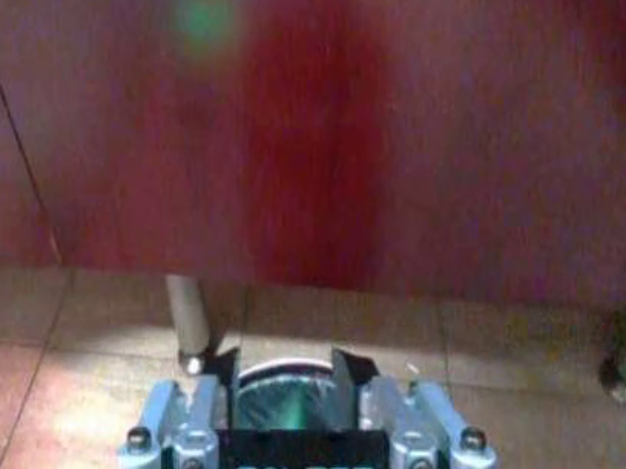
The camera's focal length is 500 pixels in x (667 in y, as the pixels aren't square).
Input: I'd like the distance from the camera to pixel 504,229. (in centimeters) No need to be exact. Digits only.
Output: 50
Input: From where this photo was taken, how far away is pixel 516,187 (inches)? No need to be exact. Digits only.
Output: 19
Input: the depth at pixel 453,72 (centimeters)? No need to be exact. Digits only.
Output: 41
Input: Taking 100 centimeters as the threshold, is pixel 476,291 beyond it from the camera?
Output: no
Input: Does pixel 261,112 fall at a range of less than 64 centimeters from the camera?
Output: yes
